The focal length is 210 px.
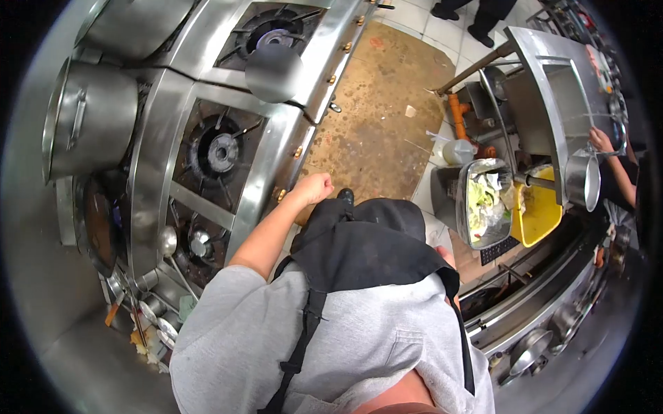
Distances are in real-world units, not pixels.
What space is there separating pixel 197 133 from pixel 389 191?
1.07 metres

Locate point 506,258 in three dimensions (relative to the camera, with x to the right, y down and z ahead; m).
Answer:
(1.460, 0.428, 1.305)

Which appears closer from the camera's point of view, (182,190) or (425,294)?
(425,294)

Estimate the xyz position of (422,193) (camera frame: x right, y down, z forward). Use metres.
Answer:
(0.580, -0.086, 1.272)

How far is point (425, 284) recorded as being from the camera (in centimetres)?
28.1

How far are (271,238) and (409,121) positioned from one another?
1.16 meters

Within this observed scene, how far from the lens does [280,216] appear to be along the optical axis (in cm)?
44.0

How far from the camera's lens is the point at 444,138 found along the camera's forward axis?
1.17 meters

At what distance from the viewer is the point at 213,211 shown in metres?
0.59

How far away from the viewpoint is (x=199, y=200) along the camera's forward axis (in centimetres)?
58.9

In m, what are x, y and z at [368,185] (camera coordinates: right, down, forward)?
(0.227, -0.129, 1.297)

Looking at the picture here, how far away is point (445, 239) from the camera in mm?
1273

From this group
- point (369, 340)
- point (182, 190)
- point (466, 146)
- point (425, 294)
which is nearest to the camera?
point (369, 340)

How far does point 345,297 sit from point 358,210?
482 mm

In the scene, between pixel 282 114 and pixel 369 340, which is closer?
pixel 369 340

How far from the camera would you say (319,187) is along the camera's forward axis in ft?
1.76

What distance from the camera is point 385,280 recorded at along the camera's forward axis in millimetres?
241

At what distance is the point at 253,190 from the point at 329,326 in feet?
1.62

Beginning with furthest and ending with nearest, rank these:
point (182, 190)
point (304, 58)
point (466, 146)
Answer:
point (466, 146)
point (182, 190)
point (304, 58)

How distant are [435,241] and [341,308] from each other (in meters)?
1.29

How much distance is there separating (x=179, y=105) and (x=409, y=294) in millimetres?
797

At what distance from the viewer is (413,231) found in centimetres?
63.2

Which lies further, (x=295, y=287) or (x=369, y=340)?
(x=295, y=287)
